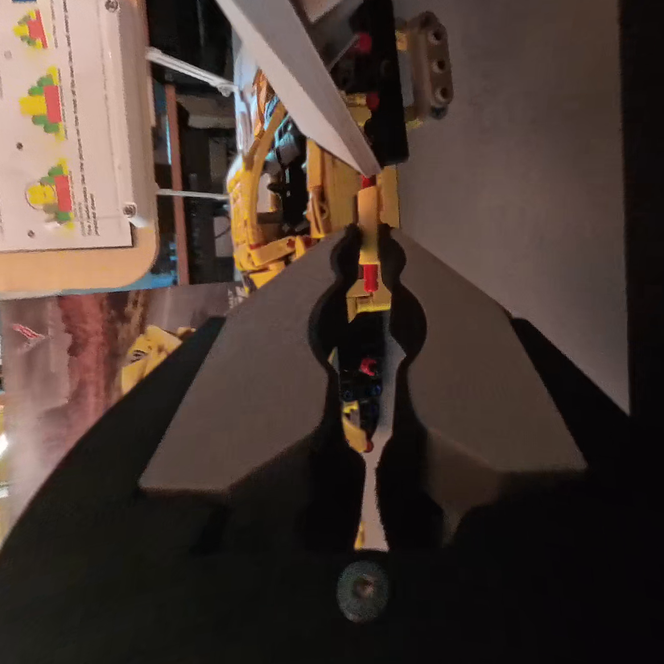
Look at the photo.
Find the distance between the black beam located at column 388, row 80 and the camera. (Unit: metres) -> approximately 0.126 m
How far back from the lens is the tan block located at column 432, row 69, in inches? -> approximately 4.9 in
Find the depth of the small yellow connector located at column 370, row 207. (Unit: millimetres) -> approximately 138 mm
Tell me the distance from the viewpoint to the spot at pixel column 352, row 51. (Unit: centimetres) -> approximately 12.8 cm
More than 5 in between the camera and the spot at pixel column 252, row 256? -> yes
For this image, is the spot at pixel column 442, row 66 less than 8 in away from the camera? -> yes
